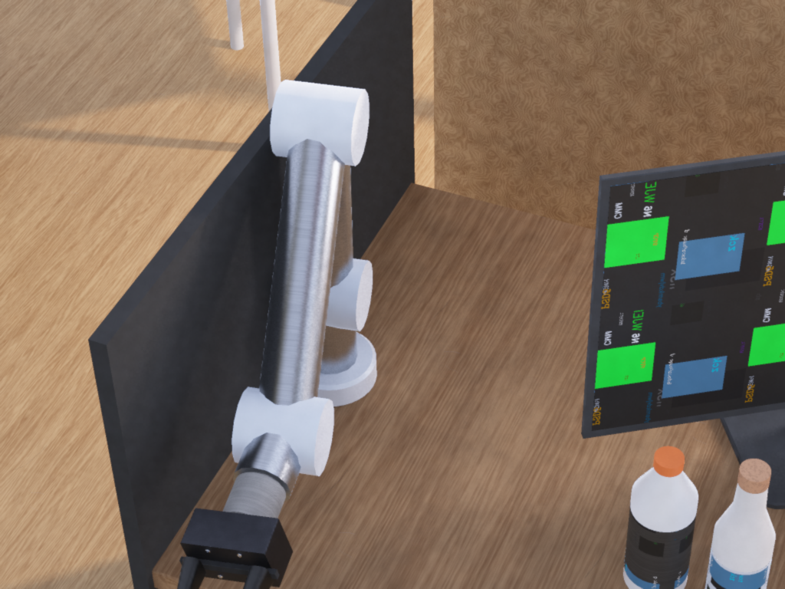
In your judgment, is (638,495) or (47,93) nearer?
(638,495)

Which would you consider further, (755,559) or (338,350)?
(338,350)

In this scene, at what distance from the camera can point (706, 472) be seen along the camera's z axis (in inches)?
80.78

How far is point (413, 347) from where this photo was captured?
2.21 meters

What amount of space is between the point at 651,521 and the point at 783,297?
0.27 metres

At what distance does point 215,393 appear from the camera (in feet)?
6.56

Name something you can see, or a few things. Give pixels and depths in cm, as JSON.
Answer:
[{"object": "bottle", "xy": [743, 534], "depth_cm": 177.7}]

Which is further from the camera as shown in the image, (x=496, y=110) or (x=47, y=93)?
(x=47, y=93)

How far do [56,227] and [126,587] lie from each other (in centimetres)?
90.2

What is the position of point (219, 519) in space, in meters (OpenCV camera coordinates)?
(-0.169, 0.220, 1.797)

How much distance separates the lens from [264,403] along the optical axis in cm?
187.1

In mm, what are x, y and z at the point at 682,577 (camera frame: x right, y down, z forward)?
(302, 294, 1911)

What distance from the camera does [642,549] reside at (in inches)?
73.91

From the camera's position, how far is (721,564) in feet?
5.94

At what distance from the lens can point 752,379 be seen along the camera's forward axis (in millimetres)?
1978

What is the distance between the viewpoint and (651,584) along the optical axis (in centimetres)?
190.5

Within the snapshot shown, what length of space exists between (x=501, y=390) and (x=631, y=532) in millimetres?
323

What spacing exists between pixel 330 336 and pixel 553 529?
33.5 centimetres
